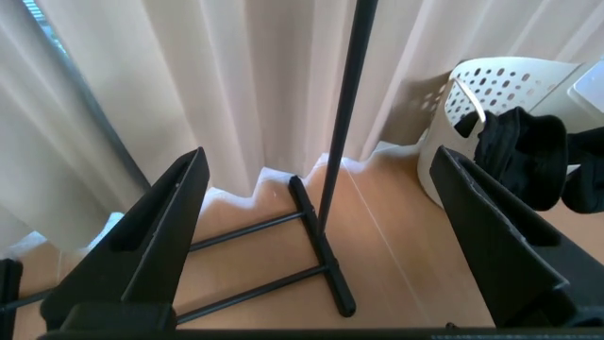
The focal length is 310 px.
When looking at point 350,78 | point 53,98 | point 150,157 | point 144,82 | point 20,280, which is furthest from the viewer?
point 20,280

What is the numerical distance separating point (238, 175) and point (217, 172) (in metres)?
0.062

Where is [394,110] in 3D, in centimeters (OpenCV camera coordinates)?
(28.6, -18.0, 92.8)

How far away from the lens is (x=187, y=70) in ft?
1.824

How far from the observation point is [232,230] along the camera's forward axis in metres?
0.868

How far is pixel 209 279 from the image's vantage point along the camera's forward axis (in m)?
0.791

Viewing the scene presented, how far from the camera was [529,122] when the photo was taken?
26.16 inches

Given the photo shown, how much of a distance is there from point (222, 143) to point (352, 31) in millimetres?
430

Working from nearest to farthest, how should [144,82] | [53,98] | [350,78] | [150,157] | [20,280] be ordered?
1. [350,78]
2. [53,98]
3. [144,82]
4. [150,157]
5. [20,280]

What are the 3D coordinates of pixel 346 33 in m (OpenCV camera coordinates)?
(0.104, -0.301, 0.680)

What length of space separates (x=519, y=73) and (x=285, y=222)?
0.803 meters

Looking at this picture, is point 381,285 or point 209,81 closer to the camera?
point 209,81

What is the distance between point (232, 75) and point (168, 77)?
121 millimetres

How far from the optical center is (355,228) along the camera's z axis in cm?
89.8

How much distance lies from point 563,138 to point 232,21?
68.5 centimetres

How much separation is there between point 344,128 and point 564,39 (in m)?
0.824

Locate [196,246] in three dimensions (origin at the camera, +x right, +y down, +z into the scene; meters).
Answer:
(-0.276, 0.204, 0.828)

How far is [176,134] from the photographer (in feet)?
2.203

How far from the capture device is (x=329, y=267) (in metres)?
0.790

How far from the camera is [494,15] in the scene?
736 mm

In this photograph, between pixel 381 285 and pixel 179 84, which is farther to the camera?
pixel 381 285

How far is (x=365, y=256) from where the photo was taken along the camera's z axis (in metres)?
0.847

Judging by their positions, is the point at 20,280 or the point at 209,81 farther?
the point at 20,280
